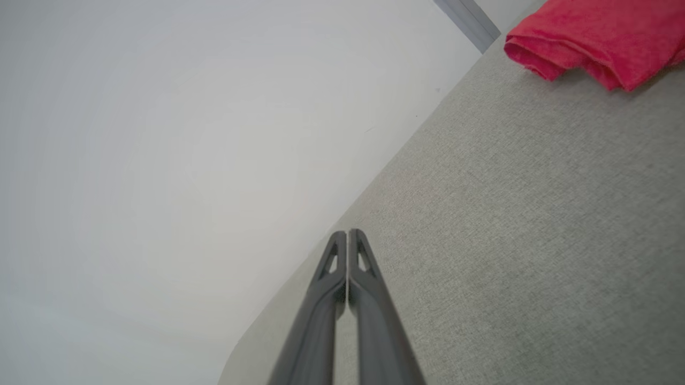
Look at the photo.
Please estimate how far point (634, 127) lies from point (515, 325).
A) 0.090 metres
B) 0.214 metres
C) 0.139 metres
C) 0.139 metres
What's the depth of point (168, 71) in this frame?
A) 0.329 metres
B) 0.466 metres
B) 0.466 metres
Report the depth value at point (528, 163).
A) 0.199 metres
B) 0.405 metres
A) 0.199 metres
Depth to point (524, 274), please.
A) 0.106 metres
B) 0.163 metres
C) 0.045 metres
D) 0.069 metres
B) 0.163 metres
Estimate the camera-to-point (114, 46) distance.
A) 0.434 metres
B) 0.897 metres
A) 0.434 metres
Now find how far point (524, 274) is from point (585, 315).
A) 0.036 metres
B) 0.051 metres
A) 0.036 metres
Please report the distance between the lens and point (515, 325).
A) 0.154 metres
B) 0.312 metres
A) 0.154 metres
